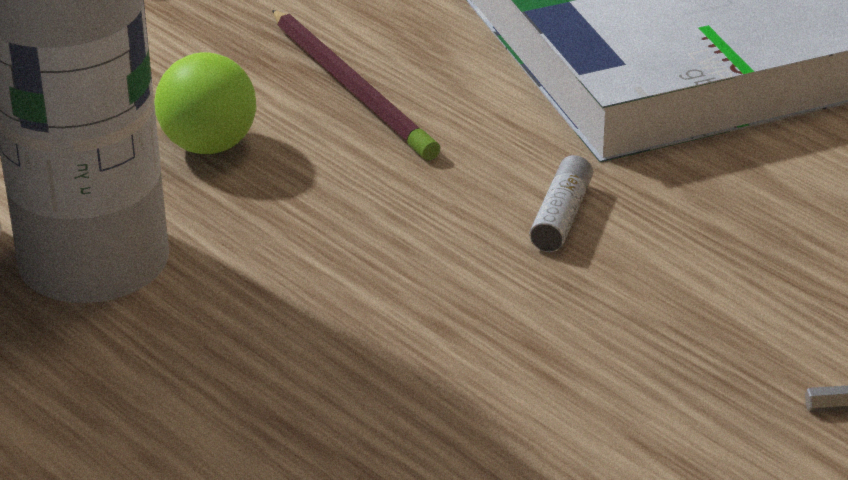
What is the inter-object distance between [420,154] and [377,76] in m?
0.07

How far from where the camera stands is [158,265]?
32.68 inches

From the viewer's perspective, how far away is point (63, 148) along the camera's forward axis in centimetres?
77.5

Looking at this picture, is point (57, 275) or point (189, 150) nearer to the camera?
point (57, 275)

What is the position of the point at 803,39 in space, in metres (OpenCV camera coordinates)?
(0.165, -0.087, 0.917)

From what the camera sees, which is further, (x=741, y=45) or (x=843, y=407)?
(x=741, y=45)

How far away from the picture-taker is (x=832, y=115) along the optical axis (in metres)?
0.92

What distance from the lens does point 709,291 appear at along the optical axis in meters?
0.82

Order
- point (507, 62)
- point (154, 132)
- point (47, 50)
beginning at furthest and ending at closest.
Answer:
point (507, 62) → point (154, 132) → point (47, 50)

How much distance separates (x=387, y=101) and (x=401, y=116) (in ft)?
0.04

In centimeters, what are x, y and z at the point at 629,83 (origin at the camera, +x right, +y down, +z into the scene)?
(8.6, -6.6, 88.9)

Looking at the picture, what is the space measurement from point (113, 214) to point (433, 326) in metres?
0.13

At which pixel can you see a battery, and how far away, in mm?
[561,204], 844 mm

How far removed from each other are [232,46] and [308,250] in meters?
0.16

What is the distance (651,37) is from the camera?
0.92 metres

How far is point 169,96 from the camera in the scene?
34.49 inches

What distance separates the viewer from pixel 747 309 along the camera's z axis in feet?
2.66

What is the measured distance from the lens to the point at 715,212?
33.94 inches
